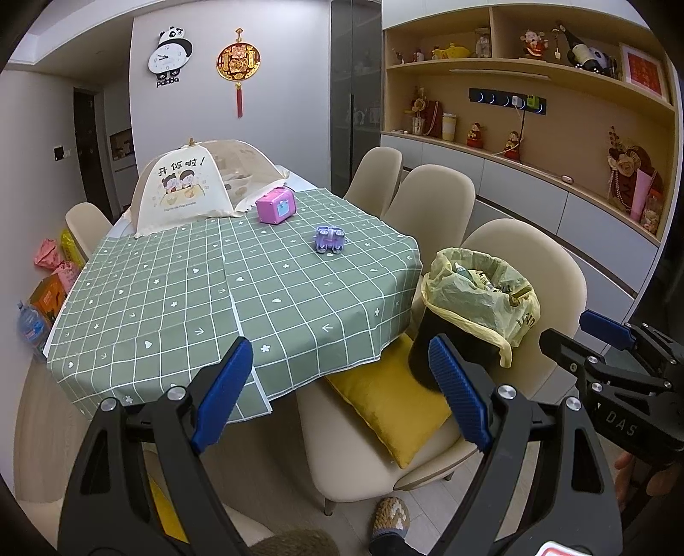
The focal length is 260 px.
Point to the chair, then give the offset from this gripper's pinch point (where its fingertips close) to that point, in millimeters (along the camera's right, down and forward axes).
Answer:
[530, 248], offset (414, -87, 329)

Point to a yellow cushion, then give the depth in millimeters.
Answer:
(385, 402), 507 millimeters

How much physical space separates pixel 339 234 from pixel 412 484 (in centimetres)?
57.5

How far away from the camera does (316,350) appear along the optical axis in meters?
0.376

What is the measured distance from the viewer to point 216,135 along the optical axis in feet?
5.994

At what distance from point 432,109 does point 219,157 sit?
1312mm

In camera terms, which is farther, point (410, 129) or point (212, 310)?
point (410, 129)

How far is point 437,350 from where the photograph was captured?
10.9 cm

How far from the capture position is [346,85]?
67.64 inches

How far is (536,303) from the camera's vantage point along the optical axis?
0.378 metres

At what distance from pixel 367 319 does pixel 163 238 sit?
0.634m

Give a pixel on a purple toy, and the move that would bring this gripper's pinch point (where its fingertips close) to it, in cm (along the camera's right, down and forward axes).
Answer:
(329, 240), offset (-2.2, -10.5, 43.2)

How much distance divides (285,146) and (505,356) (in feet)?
7.625

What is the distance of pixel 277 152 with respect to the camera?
84.42 inches

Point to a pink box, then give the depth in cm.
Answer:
(276, 205), 66.3 cm

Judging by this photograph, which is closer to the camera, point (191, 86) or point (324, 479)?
point (324, 479)

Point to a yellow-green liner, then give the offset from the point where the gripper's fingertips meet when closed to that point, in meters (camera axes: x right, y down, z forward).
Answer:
(479, 300), offset (0.213, 0.007, 0.229)

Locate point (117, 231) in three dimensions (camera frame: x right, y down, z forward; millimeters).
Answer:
(-856, -159, 729)

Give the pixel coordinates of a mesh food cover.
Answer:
(188, 188)

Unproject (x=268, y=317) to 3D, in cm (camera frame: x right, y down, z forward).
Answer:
(-11.4, 7.2, 40.2)

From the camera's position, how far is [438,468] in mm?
408

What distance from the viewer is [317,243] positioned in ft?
1.867

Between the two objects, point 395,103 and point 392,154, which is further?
point 395,103
